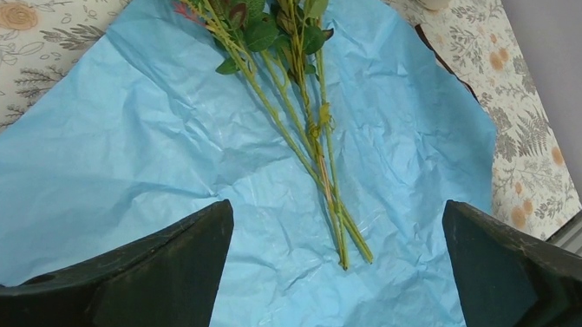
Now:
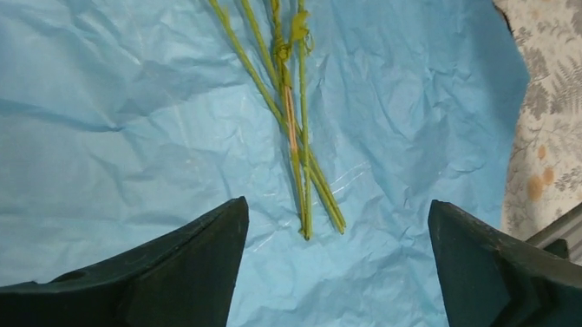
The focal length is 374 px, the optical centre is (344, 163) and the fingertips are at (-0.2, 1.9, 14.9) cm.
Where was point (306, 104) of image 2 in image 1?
[334, 167]
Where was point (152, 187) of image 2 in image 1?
[236, 235]
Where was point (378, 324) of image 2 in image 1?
out of view
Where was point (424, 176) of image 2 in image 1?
[427, 213]
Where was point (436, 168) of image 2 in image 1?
[435, 206]
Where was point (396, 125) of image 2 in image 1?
[400, 176]
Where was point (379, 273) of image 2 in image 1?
[403, 293]
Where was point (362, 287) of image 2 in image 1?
[392, 305]
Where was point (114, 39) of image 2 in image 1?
[206, 136]
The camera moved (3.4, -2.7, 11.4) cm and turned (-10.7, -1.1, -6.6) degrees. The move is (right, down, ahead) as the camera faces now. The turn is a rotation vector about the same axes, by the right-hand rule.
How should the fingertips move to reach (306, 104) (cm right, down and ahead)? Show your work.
Same point in image 1: (334, 167)
Lens distortion: small
With the camera's turn undone = (334, 167) rotated by (10.7, 1.1, 6.6) degrees = (345, 96)
Parallax in x = 345 − 306 = 39 px
Pixels from centre = 345 − 344 = 1 px
Depth = (focal length × move right − pixels from centre × move ahead) / parallax = (374 × 3.4 − 1 × 11.4) / 39 = (1271.6 − 11.4) / 39 = 1260.2 / 39 = 32.3 cm
Right of the camera = (x − centre x) × depth / focal length = (306 − 344) × 32.3 / 374 = -3.3 cm
Down from the camera = (y − centre y) × depth / focal length = (104 − 163) × 32.3 / 374 = -5.1 cm
Offset = (right, down, depth) − fingertips = (-3.3, -5.1, 32.3) − (-0.2, 1.9, 14.9) = (-3.1, -7.0, 17.4) cm
Would the fingertips close on that exact spot? no
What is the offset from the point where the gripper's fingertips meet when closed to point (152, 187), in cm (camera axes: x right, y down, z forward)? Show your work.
Same point in image 1: (236, 235)
Lens distortion: small
With the camera's turn undone = (236, 235) rotated by (10.7, 1.1, 6.6) degrees = (242, 152)
Parallax in x = 242 − 152 = 90 px
Pixels from centre = 242 − 344 = -102 px
Depth = (focal length × move right − pixels from centre × move ahead) / parallax = (374 × 3.4 − (-102) × 11.4) / 90 = (1271.6 − (-1162.8)) / 90 = 2434.4 / 90 = 27.0 cm
Right of the camera = (x − centre x) × depth / focal length = (152 − 344) × 27.0 / 374 = -13.9 cm
Down from the camera = (y − centre y) × depth / focal length = (187 − 163) × 27.0 / 374 = 1.7 cm
Offset = (right, down, depth) − fingertips = (-13.9, 1.7, 27.0) − (-0.2, 1.9, 14.9) = (-13.7, -0.2, 12.1) cm
Would the fingertips close on that exact spot? no
